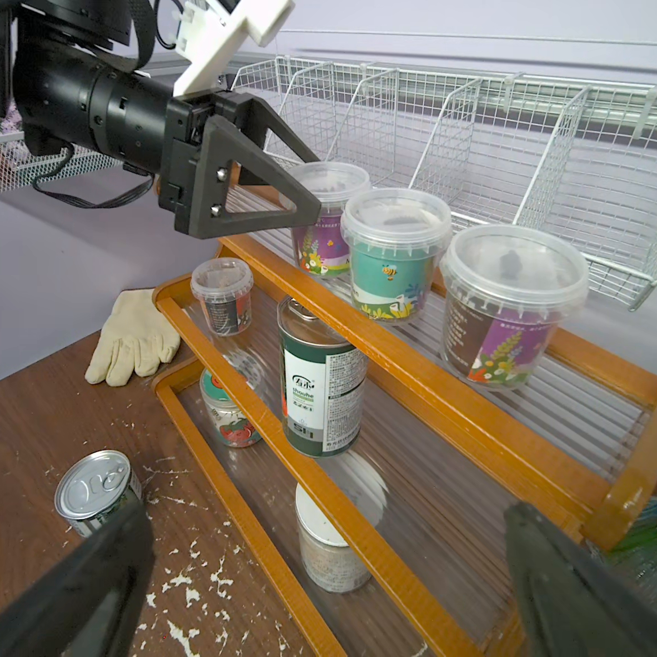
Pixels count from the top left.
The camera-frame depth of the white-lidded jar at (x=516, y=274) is 181 mm.
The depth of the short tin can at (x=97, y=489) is 409 mm.
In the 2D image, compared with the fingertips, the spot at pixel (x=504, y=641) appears lower.
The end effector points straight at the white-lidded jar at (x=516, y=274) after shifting 91 mm right and 24 mm up.
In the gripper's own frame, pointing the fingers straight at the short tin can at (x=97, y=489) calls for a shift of 252 mm left and 254 mm down.
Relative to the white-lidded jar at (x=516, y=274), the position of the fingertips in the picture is lower.
